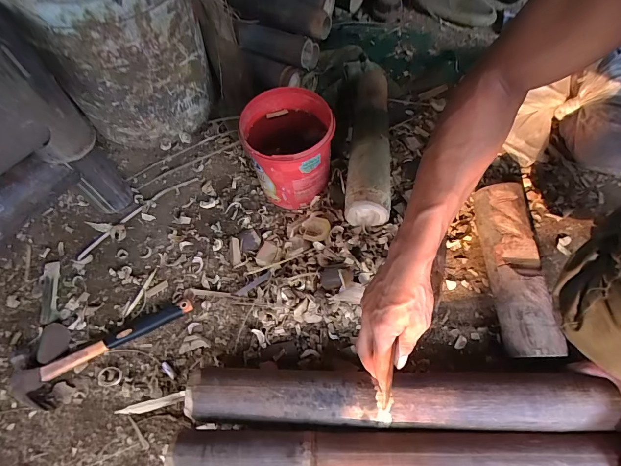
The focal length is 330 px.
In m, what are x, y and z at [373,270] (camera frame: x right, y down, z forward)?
(0.097, 0.059, 0.507)

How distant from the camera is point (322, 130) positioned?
53.4cm

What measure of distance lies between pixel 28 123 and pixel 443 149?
1.435 ft

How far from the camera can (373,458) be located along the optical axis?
36.4cm

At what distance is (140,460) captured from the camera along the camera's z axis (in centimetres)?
44.1

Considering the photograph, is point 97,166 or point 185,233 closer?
point 97,166

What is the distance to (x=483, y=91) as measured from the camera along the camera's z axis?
0.333 m

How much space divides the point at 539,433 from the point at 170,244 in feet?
1.935

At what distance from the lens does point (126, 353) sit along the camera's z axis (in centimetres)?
50.1

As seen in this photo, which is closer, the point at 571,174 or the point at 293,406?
the point at 293,406

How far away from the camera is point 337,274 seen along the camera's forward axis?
507 mm

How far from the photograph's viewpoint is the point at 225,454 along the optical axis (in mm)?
365

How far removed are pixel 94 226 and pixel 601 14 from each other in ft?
2.323

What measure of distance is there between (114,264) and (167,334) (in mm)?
161

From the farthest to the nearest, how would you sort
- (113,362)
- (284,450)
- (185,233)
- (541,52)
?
(185,233)
(113,362)
(284,450)
(541,52)

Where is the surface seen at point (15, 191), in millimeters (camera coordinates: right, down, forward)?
(-400, -56, 446)

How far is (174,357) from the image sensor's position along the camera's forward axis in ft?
1.622

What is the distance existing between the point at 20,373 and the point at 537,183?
0.906 m

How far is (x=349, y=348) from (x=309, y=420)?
118 millimetres

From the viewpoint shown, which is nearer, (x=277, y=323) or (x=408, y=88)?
(x=277, y=323)

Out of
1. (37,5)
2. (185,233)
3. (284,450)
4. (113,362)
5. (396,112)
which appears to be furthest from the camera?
(396,112)

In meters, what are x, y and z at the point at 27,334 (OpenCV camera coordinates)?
(-0.439, 0.158, 0.510)

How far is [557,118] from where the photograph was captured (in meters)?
0.681
